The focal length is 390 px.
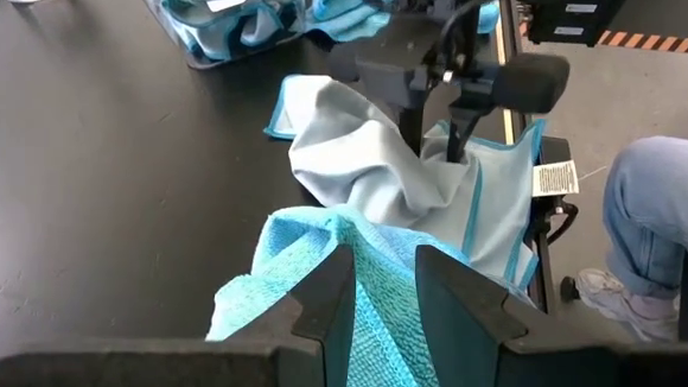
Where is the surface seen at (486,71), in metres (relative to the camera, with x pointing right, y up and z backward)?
(0.105, 0.089, -0.279)

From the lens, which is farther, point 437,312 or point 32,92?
point 32,92

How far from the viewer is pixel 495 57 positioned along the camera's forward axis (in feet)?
1.386

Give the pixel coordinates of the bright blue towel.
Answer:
[382,303]

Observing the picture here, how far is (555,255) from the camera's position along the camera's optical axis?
3.723ft

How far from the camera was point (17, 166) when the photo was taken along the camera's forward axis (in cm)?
38.6

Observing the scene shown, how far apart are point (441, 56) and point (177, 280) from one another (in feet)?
0.888

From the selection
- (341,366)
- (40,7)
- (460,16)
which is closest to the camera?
(341,366)

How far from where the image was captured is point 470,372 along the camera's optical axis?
0.227 ft

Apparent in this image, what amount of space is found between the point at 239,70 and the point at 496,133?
28.6 centimetres

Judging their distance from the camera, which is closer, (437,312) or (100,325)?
(437,312)

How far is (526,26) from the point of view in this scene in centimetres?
67.6

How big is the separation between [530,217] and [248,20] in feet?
1.099

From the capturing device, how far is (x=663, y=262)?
2.356 feet

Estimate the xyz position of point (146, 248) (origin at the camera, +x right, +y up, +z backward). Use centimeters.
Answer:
(-17.3, -4.8, -33.8)

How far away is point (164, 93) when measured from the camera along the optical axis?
42.3 centimetres

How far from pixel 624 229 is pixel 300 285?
87.3 centimetres

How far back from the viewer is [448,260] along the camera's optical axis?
0.302 feet
